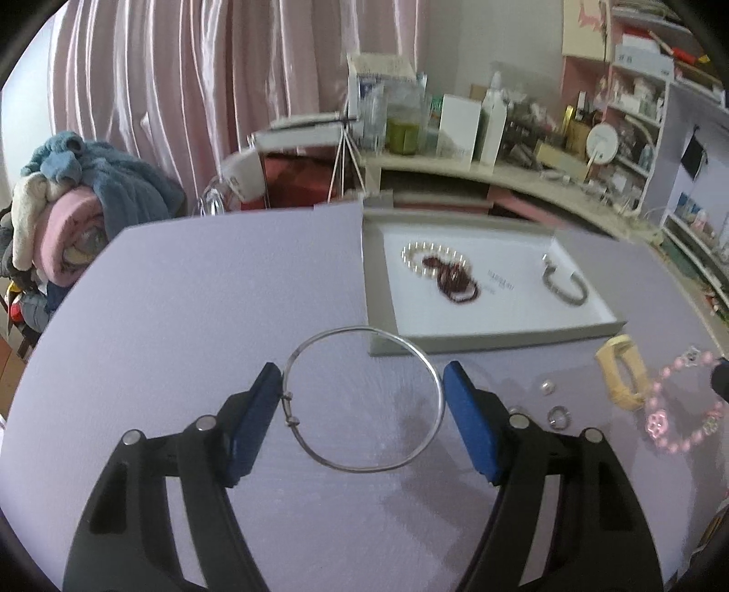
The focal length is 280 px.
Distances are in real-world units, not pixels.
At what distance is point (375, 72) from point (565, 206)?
0.65 m

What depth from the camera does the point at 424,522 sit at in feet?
0.42

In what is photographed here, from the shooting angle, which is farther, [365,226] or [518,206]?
[518,206]

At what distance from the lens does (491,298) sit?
270mm

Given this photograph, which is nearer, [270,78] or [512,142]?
[270,78]

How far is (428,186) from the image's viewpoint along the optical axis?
28.99 inches

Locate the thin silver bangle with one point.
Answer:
(365, 401)

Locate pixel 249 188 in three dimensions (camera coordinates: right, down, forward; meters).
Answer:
(-0.257, -0.247, 0.560)

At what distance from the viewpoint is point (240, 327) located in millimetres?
236

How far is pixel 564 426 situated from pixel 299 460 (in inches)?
8.03

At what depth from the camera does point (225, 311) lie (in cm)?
24.9

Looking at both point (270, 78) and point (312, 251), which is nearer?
point (312, 251)

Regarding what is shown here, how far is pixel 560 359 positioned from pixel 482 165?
68.4 centimetres

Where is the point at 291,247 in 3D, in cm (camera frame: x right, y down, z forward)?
(-8.7, -6.0, 32.7)

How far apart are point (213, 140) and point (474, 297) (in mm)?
999

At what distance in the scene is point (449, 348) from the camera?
216 millimetres

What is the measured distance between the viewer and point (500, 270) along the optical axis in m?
0.31

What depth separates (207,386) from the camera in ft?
0.62
